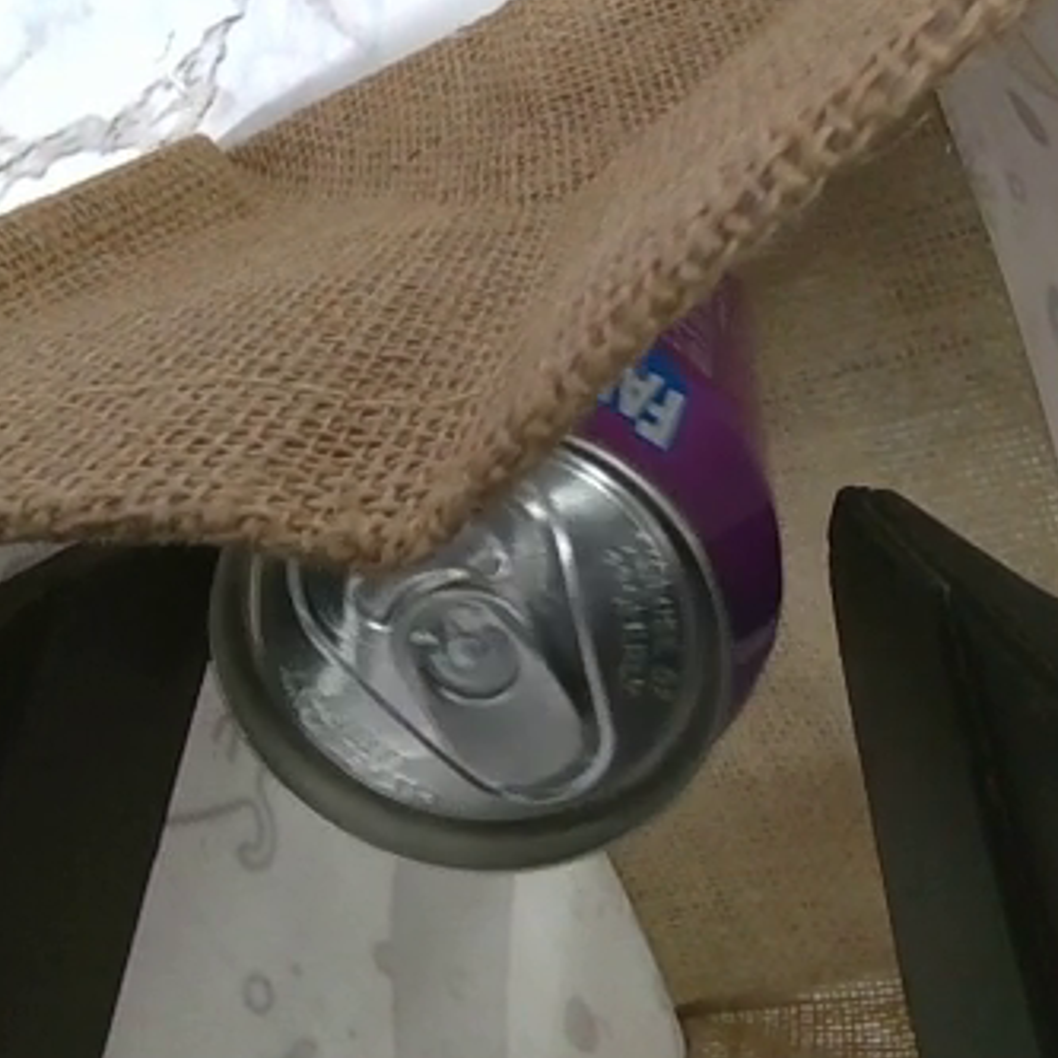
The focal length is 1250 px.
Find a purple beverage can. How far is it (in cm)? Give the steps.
Pixel: (503, 700)
Opposite edges: (277, 774), (771, 506)
Apparent size = √((771 - 277)² + (774 - 506)²) = 562 px
Real size ≈ 5.5 cm
Distance from the camera = focal length · real size / apparent size = 1250 · 5.5 / 562 = 12.2 cm
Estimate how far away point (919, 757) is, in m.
0.112
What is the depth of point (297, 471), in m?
0.082
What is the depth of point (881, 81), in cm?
7.0
